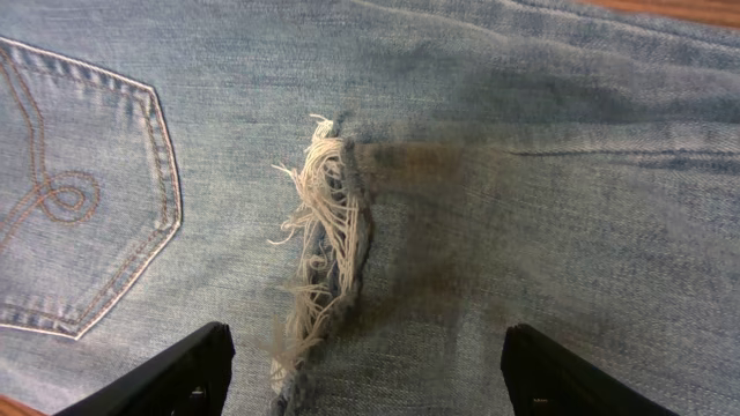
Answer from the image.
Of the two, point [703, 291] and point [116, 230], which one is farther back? Point [116, 230].
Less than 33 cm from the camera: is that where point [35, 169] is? Yes.
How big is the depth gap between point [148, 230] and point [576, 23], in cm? 2.2 cm.
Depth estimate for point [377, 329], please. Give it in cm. 13.0 cm.
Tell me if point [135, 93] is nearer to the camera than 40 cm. Yes.
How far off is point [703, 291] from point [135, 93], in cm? 22.5 cm.
